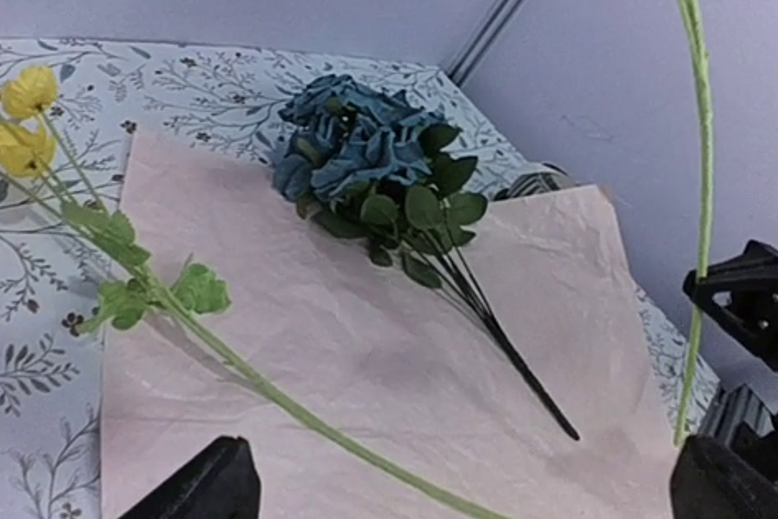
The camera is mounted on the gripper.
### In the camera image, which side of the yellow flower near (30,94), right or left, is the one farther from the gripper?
left

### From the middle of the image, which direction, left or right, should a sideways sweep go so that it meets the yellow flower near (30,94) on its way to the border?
left

